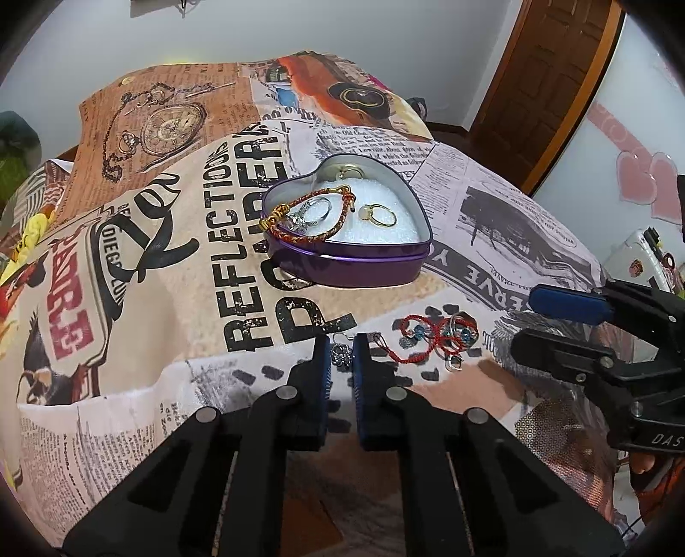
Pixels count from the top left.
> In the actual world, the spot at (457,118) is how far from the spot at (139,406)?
The distance is about 239.4cm.
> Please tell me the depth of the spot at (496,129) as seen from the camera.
Around 151.3cm.
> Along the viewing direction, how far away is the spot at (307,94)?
Its depth is about 48.8cm.
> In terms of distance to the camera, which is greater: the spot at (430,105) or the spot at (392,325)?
That would be the spot at (430,105).
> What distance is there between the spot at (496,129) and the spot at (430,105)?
About 53.6cm.
